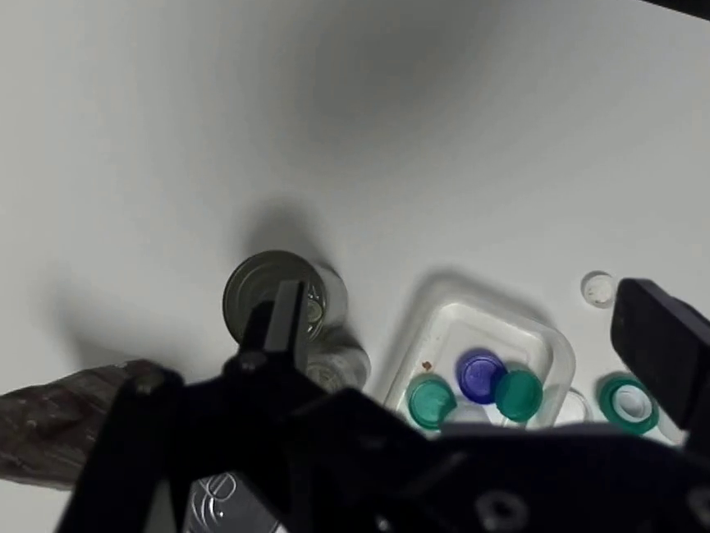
Question: Roughly how far is the green cap at 519,390 from the can at 274,267 in the actual scene in cm?
Answer: 22.0

Question: Could you tell me whether the green cap at 519,390 would fit into a gap 7 cm wide? Yes or no?
Answer: yes

Question: Where along the depth axis is the can at 274,267, counting from the camera in cm?
Answer: 39.0

